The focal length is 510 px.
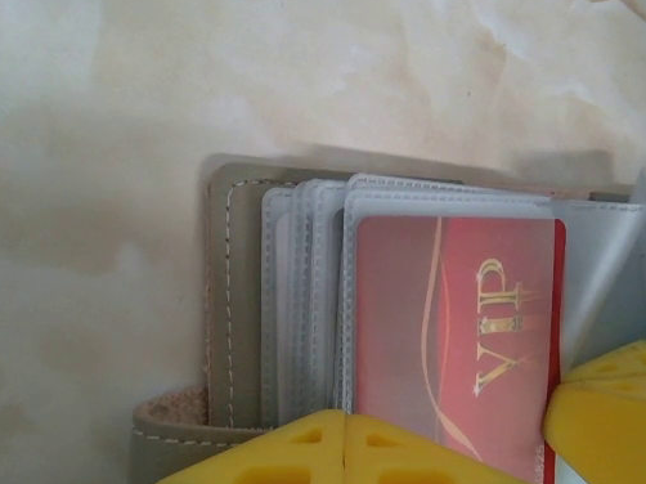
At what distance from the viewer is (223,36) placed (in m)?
0.098

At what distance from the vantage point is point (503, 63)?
129 millimetres

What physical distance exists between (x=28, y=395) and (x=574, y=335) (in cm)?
12.0

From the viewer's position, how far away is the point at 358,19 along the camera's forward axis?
0.111 m

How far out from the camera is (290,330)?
0.093m

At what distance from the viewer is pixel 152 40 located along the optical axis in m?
0.093

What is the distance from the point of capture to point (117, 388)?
89 mm

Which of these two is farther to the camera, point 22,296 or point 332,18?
point 332,18

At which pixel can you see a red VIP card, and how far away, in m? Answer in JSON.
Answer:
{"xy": [452, 327], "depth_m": 0.103}

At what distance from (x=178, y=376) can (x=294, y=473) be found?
3.3 cm

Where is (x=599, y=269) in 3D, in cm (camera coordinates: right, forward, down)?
(7.2, 12.9, 0.7)

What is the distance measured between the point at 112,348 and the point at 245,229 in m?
0.031

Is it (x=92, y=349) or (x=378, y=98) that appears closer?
(x=92, y=349)

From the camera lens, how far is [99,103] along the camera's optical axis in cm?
8.9

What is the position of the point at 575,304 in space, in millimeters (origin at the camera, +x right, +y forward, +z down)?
(64, 125, 16)

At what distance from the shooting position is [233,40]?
9.9 cm

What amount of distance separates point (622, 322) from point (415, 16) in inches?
3.89
